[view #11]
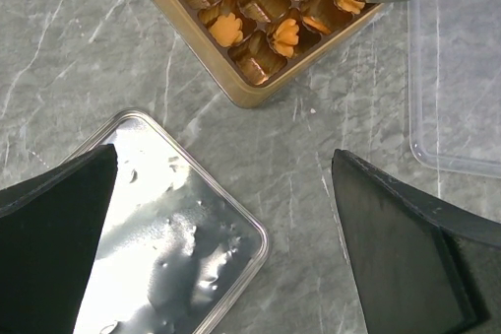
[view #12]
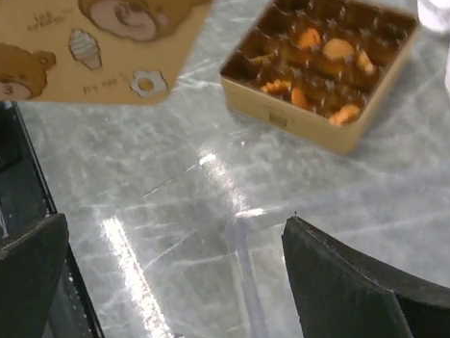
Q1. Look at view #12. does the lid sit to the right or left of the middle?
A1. left

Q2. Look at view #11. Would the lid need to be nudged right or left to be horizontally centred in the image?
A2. left

